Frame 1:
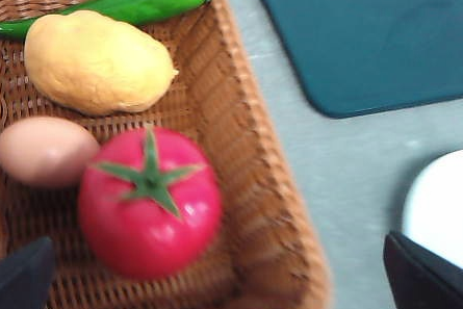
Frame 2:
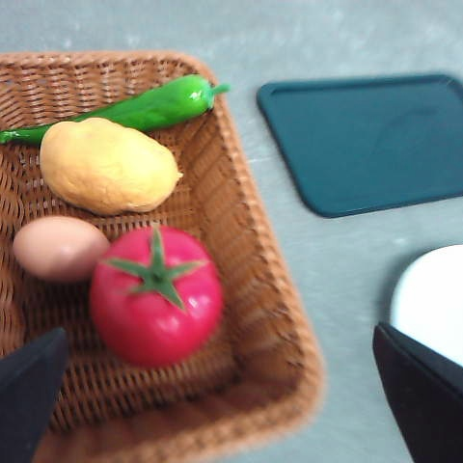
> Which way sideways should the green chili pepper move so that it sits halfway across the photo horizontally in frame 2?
Right.
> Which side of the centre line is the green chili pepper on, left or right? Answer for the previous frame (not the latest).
Left.
